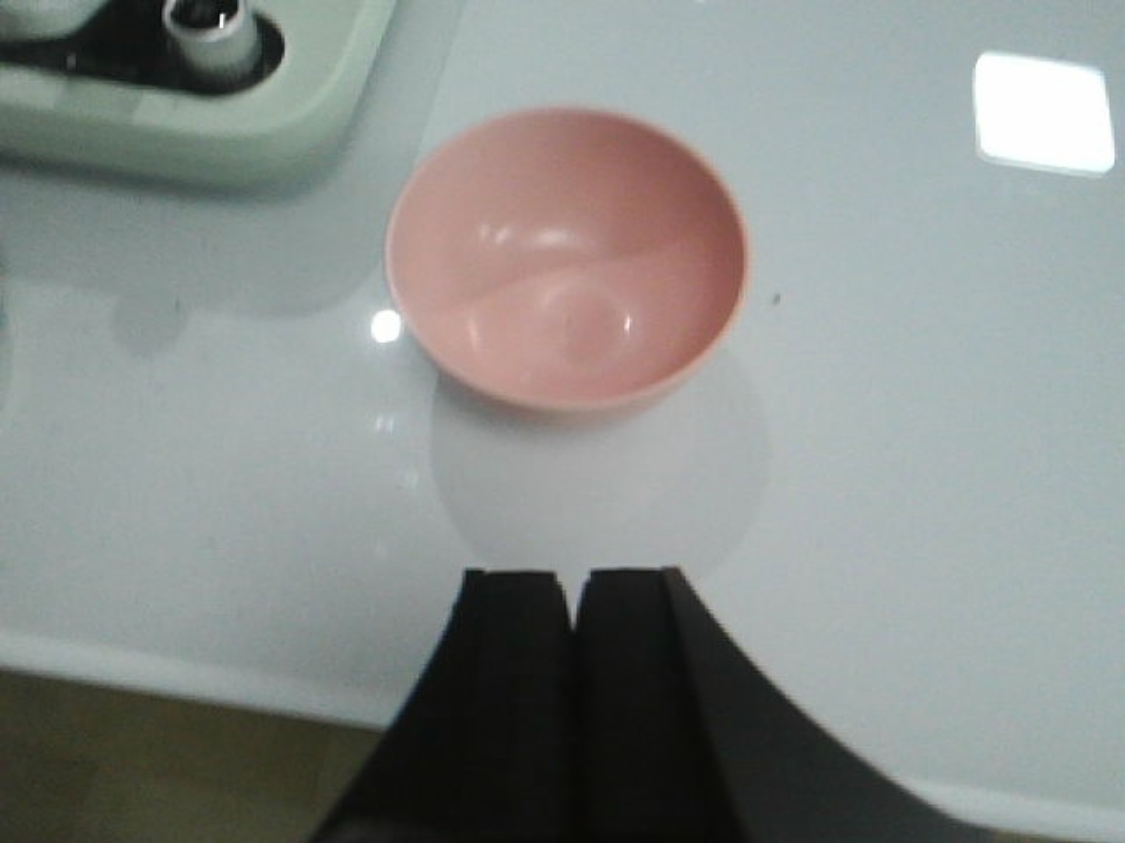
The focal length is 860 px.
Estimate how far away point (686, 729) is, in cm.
8.1
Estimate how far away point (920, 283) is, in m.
0.391
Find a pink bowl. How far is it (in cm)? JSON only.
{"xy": [568, 253], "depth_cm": 37.7}
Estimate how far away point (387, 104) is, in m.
0.429
